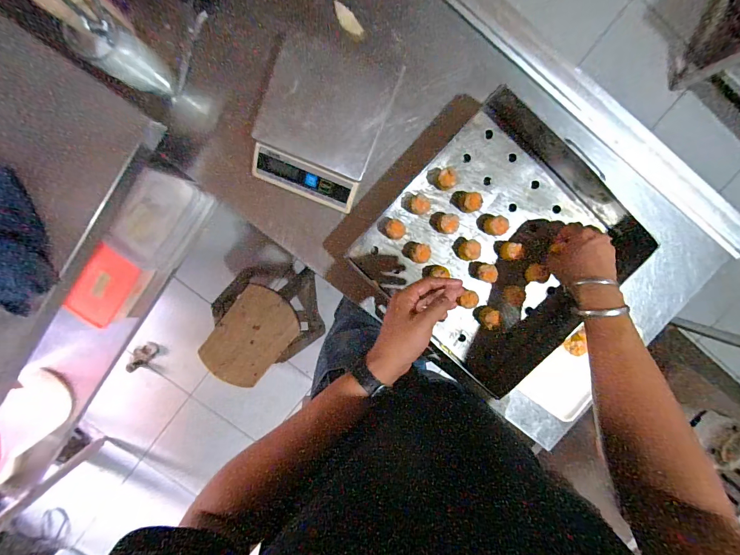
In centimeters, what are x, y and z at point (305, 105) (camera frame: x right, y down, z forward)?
(-9.8, -25.9, 49.5)

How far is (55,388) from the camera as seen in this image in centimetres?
104.7

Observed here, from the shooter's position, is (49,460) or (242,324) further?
(49,460)

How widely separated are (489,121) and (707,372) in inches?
54.19

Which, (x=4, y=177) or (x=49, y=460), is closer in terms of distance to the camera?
(x=4, y=177)

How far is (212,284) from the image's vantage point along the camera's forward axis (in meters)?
1.383

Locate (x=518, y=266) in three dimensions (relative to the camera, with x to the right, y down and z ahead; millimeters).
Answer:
(260, -20, 576)

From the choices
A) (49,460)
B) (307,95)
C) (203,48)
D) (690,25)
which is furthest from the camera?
(690,25)

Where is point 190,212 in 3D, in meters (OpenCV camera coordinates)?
(-0.504, -0.182, 0.918)

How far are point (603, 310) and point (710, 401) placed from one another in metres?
1.282

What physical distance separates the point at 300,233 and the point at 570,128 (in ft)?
1.648

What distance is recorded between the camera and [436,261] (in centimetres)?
59.5

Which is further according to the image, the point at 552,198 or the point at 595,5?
the point at 595,5

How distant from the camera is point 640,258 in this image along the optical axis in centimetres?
52.3

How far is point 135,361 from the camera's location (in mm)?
1365

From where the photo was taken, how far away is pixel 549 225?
569mm

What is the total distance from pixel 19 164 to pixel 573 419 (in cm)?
102.2

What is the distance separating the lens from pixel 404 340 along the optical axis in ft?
1.293

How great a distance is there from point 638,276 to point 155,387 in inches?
68.34

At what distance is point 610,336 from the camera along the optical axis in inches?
16.64

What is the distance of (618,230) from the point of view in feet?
1.792

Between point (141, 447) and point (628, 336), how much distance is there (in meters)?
1.817

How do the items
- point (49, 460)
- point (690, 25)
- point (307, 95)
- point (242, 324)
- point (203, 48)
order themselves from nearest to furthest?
point (307, 95) → point (203, 48) → point (242, 324) → point (49, 460) → point (690, 25)
